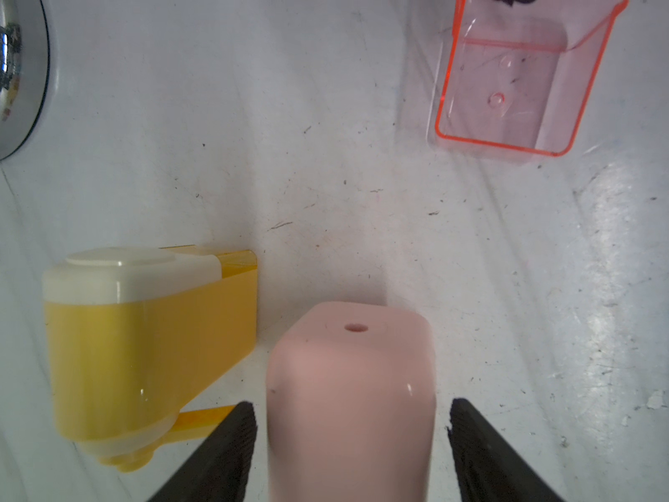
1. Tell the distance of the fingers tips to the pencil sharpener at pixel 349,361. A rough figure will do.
roughly 3 centimeters
